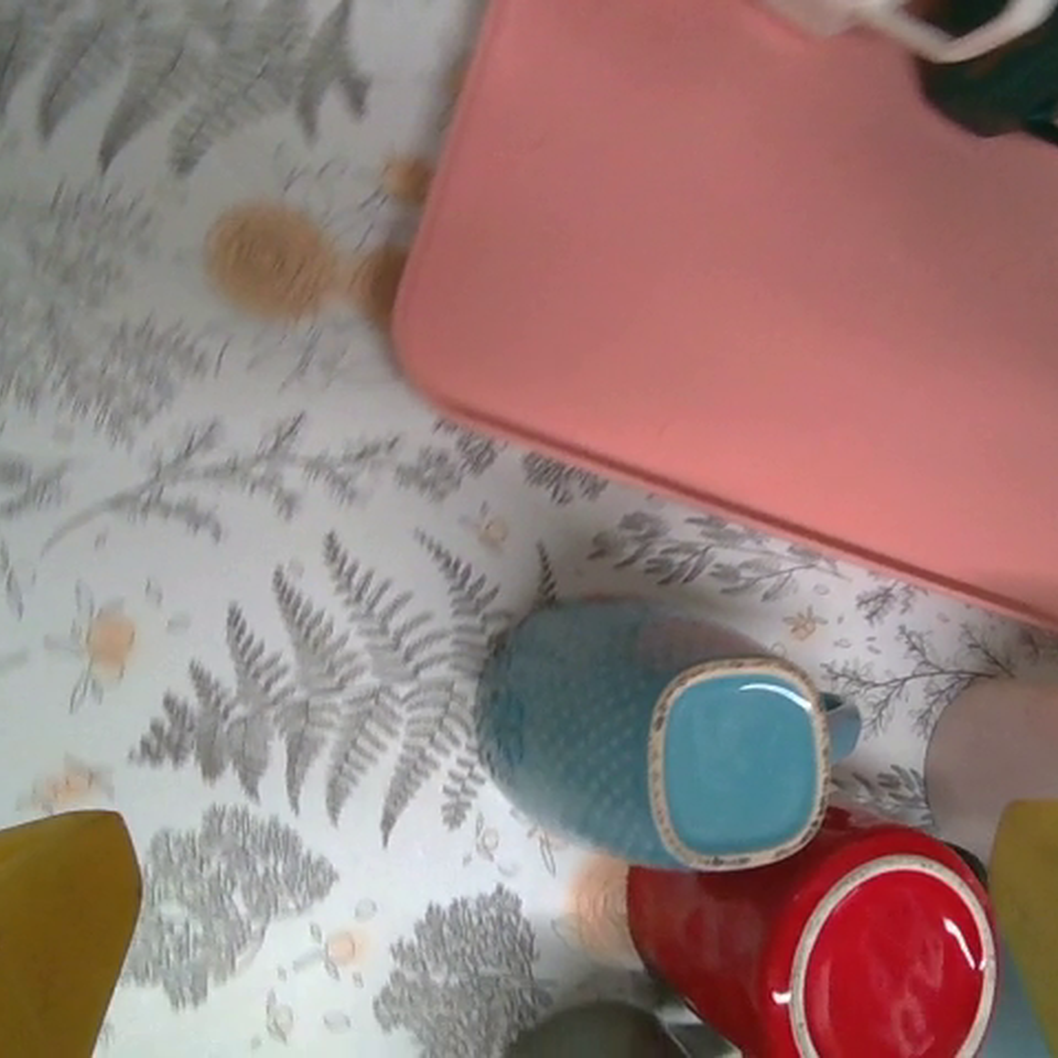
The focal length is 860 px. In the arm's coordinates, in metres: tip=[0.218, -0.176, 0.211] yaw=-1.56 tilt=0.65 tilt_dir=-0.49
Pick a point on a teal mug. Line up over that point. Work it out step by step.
Teal mug: at (594, 730)
Going straight down, the gripper lands at: (347, 700)
Offset right in the picture ≈ 0.051 m
Offset up in the picture ≈ -0.003 m
Picture right, in the arm's axes = (cos(yaw), sin(yaw)) = (cos(-1.56), sin(-1.56)) = (0.011, -1.000)
Picture up, in the arm's axes = (-sin(yaw), cos(yaw)) = (1.000, 0.011)
Move = offset right · picture right + offset up · picture up = 0.051 · (0.011, -1.000) + (-0.003) · (1.000, 0.011) = (-0.002, -0.051) m
Goal = tip + move = (0.218, -0.176) + (-0.002, -0.051) = (0.216, -0.227) m
Distance to move = √((-0.002)² + (-0.051)²) = 0.051 m
Lined up before moving (within 0.02 m)? 0.051 ≥ 0.02, so no
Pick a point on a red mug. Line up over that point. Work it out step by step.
Red mug: at (869, 951)
Going straight down, the gripper lands at: (347, 700)
Offset right in the picture ≈ 0.131 m
Offset up in the picture ≈ -0.066 m
Picture right, in the arm's axes = (cos(yaw), sin(yaw)) = (cos(-1.56), sin(-1.56)) = (0.011, -1.000)
Picture up, in the arm's axes = (-sin(yaw), cos(yaw)) = (1.000, 0.011)
Move = offset right · picture right + offset up · picture up = 0.131 · (0.011, -1.000) + (-0.066) · (1.000, 0.011) = (-0.065, -0.132) m
Goal = tip + move = (0.218, -0.176) + (-0.065, -0.132) = (0.153, -0.308) m
Distance to move = √((-0.065)² + (-0.132)²) = 0.147 m
Lined up before moving (within 0.02 m)? 0.147 ≥ 0.02, so no
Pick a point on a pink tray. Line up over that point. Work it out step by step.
Pink tray: at (825, 331)
Going straight down, the gripper lands at: (347, 700)
Offset right in the picture ≈ 0.185 m
Offset up in the picture ≈ 0.140 m
Picture right, in the arm's axes = (cos(yaw), sin(yaw)) = (cos(-1.56), sin(-1.56)) = (0.011, -1.000)
Picture up, in the arm's axes = (-sin(yaw), cos(yaw)) = (1.000, 0.011)
Move = offset right · picture right + offset up · picture up = 0.185 · (0.011, -1.000) + 0.140 · (1.000, 0.011) = (0.142, -0.183) m
Goal = tip + move = (0.218, -0.176) + (0.142, -0.183) = (0.360, -0.359) m
Distance to move = √(0.142² + (-0.183)²) = 0.232 m
Lined up before moving (within 0.02 m)? 0.232 ≥ 0.02, so no
